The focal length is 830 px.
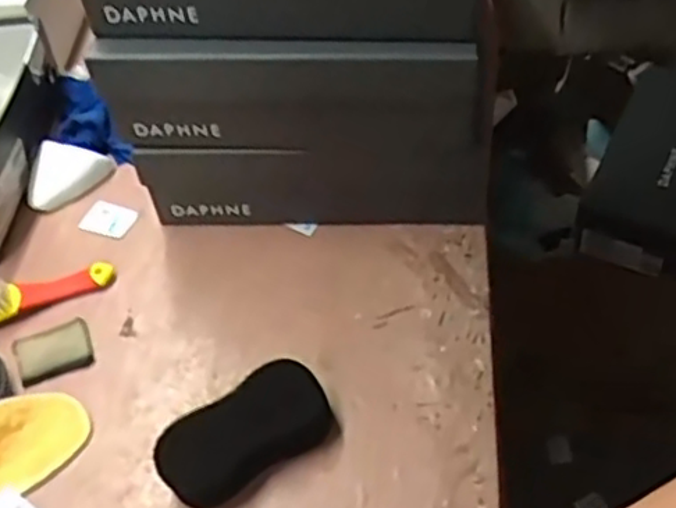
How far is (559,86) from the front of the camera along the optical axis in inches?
51.30

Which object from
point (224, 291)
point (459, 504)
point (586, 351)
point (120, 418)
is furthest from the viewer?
point (586, 351)

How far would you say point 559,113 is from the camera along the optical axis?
4.558ft

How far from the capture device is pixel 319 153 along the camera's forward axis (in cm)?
68.0

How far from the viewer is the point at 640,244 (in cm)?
100.5

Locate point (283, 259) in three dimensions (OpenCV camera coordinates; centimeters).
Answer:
(-4.9, 0.5, 74.8)

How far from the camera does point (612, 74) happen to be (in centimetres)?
136.1

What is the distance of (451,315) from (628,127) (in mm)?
550

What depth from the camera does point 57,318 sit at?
2.338 ft

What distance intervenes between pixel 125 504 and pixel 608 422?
925 mm

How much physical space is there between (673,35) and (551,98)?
21.0 centimetres

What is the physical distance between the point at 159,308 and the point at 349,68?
26.7 cm

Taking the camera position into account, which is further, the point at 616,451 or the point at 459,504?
the point at 616,451

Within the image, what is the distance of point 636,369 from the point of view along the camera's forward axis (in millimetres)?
1268

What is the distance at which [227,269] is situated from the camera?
0.740 metres

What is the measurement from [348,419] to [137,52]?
322 mm

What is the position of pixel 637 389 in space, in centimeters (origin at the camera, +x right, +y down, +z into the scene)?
(47.0, 21.1, 130.3)

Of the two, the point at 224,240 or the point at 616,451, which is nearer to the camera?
the point at 224,240

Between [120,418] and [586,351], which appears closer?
[120,418]

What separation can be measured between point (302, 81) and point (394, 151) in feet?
0.320

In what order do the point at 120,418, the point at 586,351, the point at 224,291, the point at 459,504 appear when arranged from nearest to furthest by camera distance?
the point at 459,504
the point at 120,418
the point at 224,291
the point at 586,351

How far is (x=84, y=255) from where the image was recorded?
77.4 cm

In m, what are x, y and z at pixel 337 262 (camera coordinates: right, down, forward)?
(-0.001, 0.007, 0.735)
